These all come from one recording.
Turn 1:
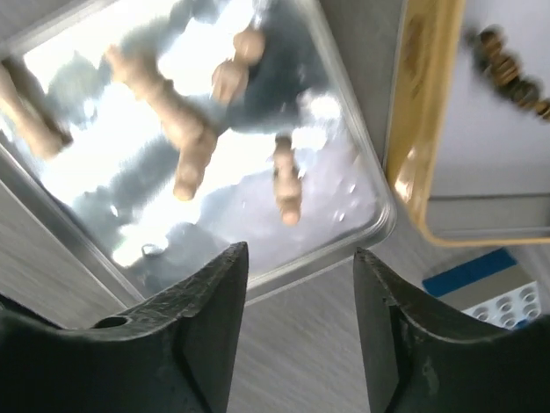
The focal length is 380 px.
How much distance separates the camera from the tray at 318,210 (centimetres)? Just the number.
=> 24.0
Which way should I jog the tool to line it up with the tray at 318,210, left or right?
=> right
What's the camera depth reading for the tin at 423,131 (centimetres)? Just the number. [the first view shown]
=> 17.2
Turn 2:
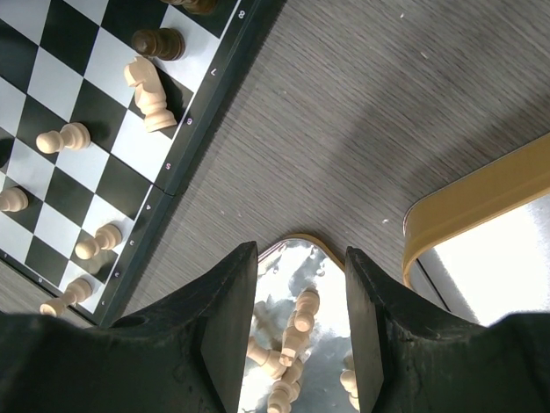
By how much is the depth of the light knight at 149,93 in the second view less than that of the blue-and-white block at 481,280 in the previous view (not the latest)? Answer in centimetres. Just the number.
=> 6.1
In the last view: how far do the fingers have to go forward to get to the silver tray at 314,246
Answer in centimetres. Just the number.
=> 5.2
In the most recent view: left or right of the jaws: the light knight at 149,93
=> left
